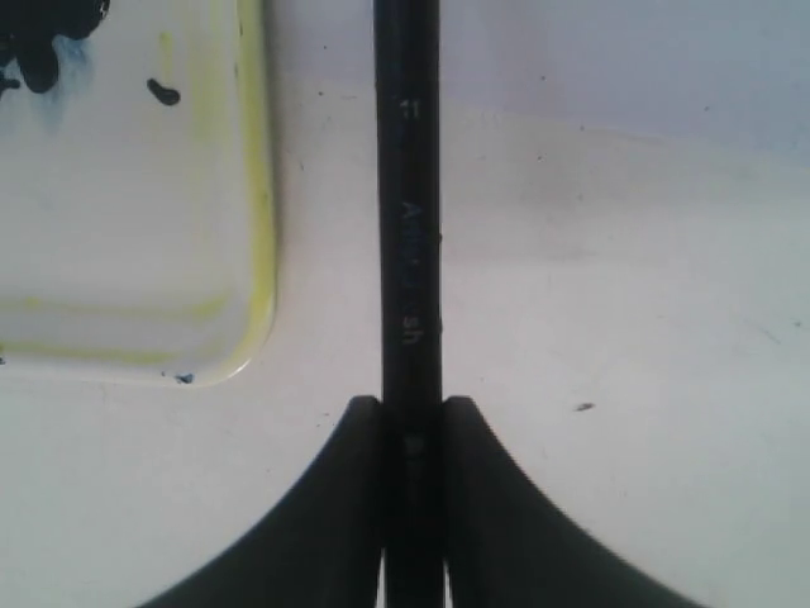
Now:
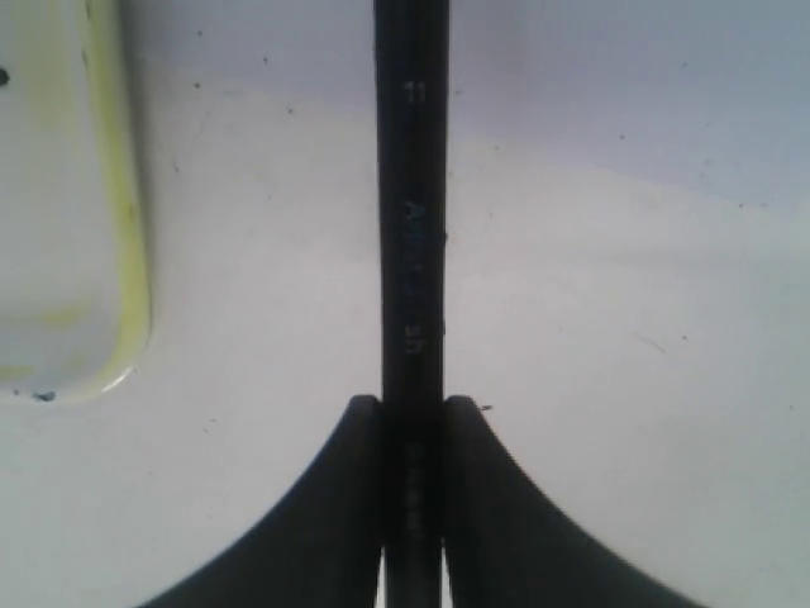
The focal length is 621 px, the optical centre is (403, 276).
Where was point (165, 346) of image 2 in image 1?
[286, 337]
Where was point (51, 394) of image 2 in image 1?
[190, 377]
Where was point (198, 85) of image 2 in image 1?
[321, 93]
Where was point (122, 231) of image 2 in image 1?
[255, 223]
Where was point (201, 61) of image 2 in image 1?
[326, 69]
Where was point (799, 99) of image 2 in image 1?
out of view
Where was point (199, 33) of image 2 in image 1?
[325, 46]
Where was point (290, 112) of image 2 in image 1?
hidden
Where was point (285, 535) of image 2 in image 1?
on the gripper
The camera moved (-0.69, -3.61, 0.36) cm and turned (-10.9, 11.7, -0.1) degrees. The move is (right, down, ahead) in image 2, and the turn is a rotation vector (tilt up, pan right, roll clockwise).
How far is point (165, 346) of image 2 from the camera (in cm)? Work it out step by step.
Match in image 1: (286, 337)
Lens distortion: small
Corrected for the turn = (286, 337) rotated by (10.9, -11.7, 0.1) degrees = (147, 218)
Parallax in y = 218 - 346 = -128 px
Pixels from centre = 218 - 276 = -58 px
Depth = (focal length * move down - pixels from centre * move ahead) / parallax = (621 * (-3.61) - (-58) * 0.36) / (-128) = (-2241.81 - (-20.88)) / (-128) = -2220.93 / (-128) = 17.4 cm
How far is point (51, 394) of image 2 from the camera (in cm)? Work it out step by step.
Match in image 1: (190, 377)
Lens distortion: small
Corrected for the turn = (190, 377) rotated by (10.9, -11.7, 0.1) degrees = (39, 261)
Parallax in y = 261 - 394 = -133 px
Pixels from centre = 261 - 276 = -15 px
Depth = (focal length * move down - pixels from centre * move ahead) / parallax = (621 * (-3.61) - (-15) * 0.36) / (-133) = (-2241.81 - (-5.4)) / (-133) = -2236.41 / (-133) = 16.8 cm
